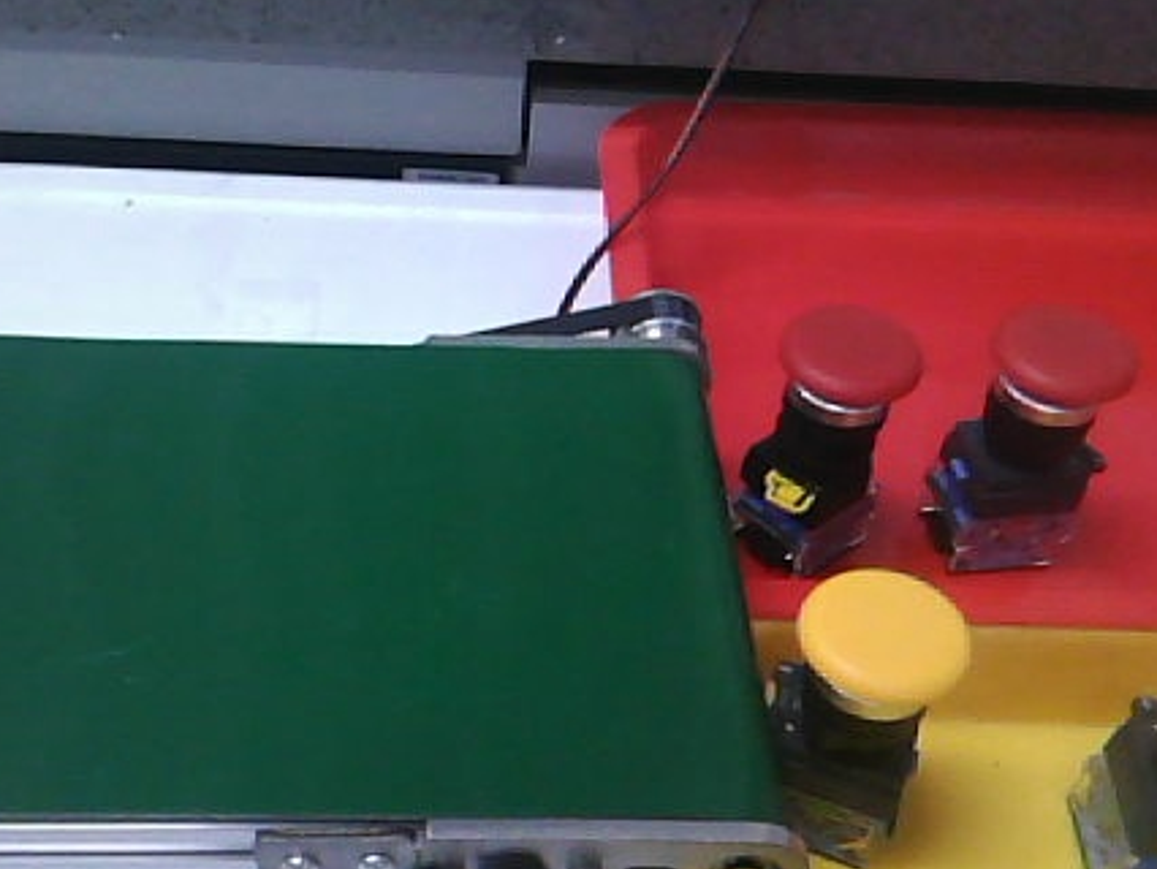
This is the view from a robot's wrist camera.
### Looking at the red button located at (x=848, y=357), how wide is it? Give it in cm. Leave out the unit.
3.6

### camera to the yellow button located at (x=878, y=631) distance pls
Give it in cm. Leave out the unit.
29.7

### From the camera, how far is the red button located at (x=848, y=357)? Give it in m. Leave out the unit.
0.355

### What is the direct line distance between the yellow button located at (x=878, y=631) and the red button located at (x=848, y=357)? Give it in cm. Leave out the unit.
9.2

